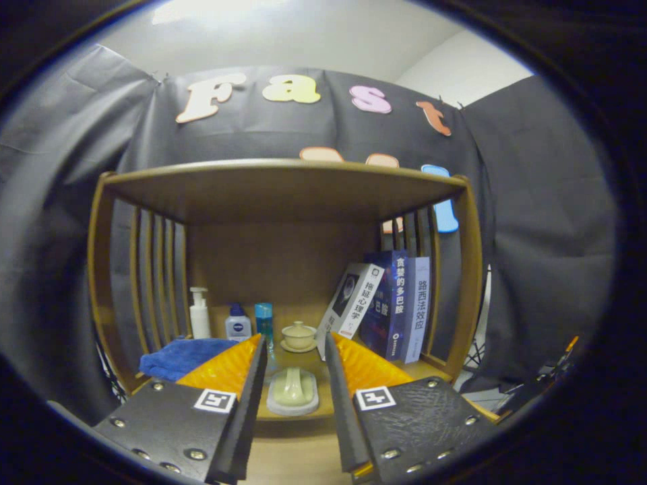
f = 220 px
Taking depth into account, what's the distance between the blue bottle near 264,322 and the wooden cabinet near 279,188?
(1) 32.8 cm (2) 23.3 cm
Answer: 1
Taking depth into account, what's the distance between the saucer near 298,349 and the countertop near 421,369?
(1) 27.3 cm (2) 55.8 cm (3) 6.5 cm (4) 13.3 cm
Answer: 1
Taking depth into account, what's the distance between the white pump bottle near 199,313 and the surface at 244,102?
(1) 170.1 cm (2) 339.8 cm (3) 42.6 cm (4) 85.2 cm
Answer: 4
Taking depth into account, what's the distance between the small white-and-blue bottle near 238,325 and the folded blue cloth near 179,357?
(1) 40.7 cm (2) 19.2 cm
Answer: 2
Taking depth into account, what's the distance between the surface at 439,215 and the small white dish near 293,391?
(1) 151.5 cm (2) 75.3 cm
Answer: 2
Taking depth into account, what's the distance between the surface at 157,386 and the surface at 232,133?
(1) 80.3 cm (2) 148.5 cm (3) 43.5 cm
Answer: 1
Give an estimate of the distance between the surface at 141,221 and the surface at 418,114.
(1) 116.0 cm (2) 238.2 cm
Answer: 1
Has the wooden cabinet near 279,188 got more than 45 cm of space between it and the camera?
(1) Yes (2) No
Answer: 2
